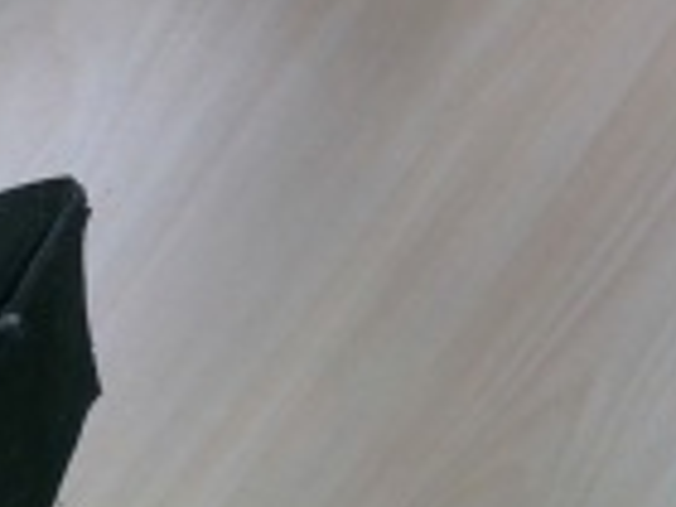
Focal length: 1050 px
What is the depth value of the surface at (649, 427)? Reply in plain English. The distance between the lens and the surface at (649, 427) is 11.9 in.
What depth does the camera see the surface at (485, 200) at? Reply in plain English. From the lens, the surface at (485, 200) is about 11.7 in away.
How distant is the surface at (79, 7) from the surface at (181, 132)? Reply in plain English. distance from the surface at (181, 132) to the surface at (79, 7) is roughly 1.8 in
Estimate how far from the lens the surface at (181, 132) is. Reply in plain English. In this image, the depth of the surface at (181, 132) is roughly 11.5 in.
